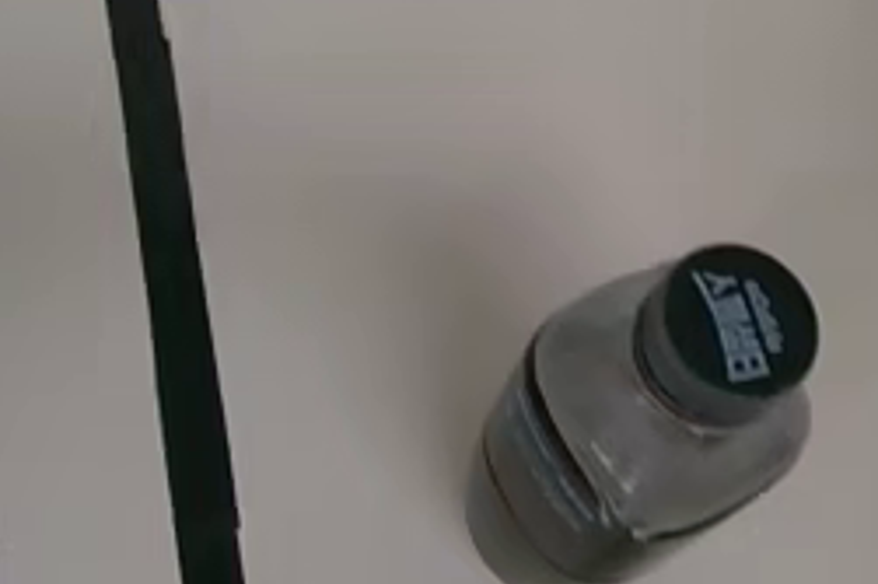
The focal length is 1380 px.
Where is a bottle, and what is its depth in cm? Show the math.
Location: (638, 431)
Opposite edges: (575, 299), (706, 530)
Apparent span = sqrt((706 - 575)**2 + (530 - 299)**2) = 266 px
Physical span ~ 6.6 cm
Depth = focal length * physical span / apparent span = 1380 * 6.6 / 266 = 34.2 cm
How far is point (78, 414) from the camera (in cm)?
42.9
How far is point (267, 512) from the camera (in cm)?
43.2
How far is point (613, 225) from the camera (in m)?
0.503
